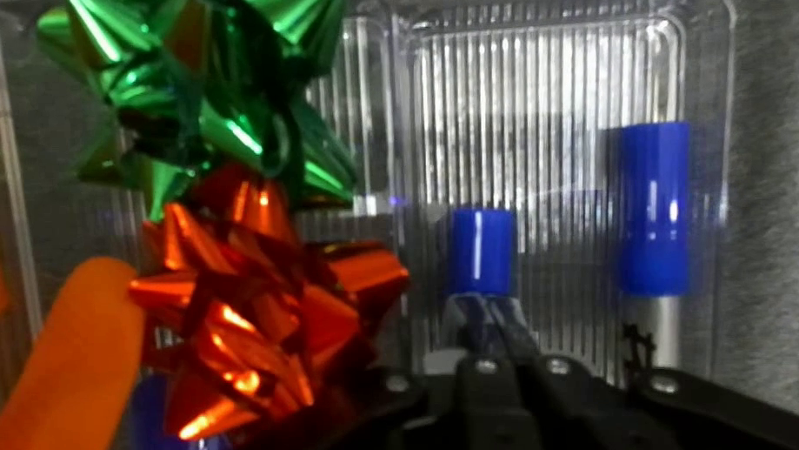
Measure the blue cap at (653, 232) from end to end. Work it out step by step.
True span ≈ 4.4 cm
Opposite edges: (653, 296), (654, 124)
Span in the image = √((654 − 653)² + (296 − 124)²) = 172 px
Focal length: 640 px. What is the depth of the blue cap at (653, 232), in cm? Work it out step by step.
Depth = focal length × true span ÷ span in the image = 640 × 4.4 ÷ 172 = 16.4 cm
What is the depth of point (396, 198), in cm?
18.4
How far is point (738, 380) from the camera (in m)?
0.185
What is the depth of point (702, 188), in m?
0.175
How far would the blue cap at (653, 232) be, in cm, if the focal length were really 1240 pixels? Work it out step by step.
Depth = focal length × true span ÷ span in the image = 1240 × 4.4 ÷ 172 = 31.7 cm
